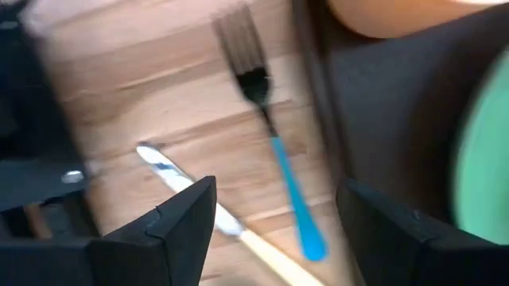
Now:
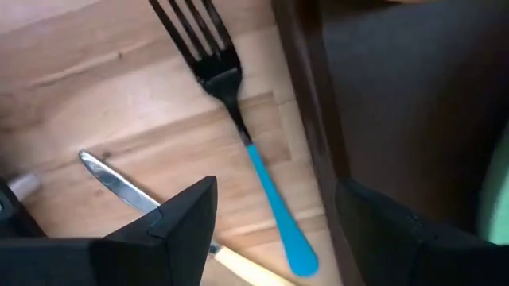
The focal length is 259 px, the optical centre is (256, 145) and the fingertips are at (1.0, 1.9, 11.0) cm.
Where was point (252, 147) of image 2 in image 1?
[276, 141]
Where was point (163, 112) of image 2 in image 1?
[210, 112]
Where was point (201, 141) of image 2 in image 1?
[238, 135]
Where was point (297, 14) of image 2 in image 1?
[314, 47]
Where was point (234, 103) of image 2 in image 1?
[264, 106]
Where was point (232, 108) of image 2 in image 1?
[263, 110]
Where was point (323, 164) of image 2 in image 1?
[333, 161]
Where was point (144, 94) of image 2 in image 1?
[198, 98]
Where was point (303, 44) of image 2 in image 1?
[317, 68]
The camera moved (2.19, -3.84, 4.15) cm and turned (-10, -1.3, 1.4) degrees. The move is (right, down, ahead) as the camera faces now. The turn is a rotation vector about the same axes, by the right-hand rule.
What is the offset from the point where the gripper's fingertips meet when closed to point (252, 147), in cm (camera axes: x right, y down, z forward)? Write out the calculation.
In image 1: (276, 141)
Lens distortion: small
Corrected for the turn = (276, 141) rotated by (10, 1.3, -1.4) degrees = (282, 95)
Disparity in y = 95 - 147 = -52 px
Pixels from centre = 95 - 145 = -50 px
Depth = (focal length * move down - pixels from centre * move ahead) / disparity = (259 * (-3.84) - (-50) * 4.15) / (-52) = (-994.56 - (-207.5)) / (-52) = -787.06 / (-52) = 15.1 cm
Right of the camera = (x - centre x) * depth / focal length = (252 - 256) * 15.1 / 259 = -0.2 cm
Down from the camera = (y - centre y) * depth / focal length = (147 - 145) * 15.1 / 259 = 0.1 cm
From the fingertips = (right, down, depth) - fingertips = (-0.2, 0.1, 15.1) - (1.0, 1.9, 11.0) = (-1.2, -1.8, 4.1) cm
Between the fingers? no
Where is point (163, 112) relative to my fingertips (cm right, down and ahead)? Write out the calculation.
In image 1: (210, 112)
Lens distortion: small
Corrected for the turn = (210, 112) rotated by (10, 1.3, -1.4) degrees = (213, 66)
Disparity in x = 213 - 163 = 50 px
Pixels from centre = 213 - 256 = -43 px
Depth = (focal length * move right - pixels from centre * move ahead) / disparity = (259 * 2.19 - (-43) * 4.15) / 50 = (567.21 - (-178.45)) / 50 = 745.66 / 50 = 14.9 cm
Right of the camera = (x - centre x) * depth / focal length = (163 - 256) * 14.9 / 259 = -5.4 cm
Down from the camera = (y - centre y) * depth / focal length = (112 - 145) * 14.9 / 259 = -1.9 cm
From the fingertips = (right, down, depth) - fingertips = (-5.4, -1.9, 14.9) - (1.0, 1.9, 11.0) = (-6.4, -3.8, 3.9) cm
Between the fingers? no
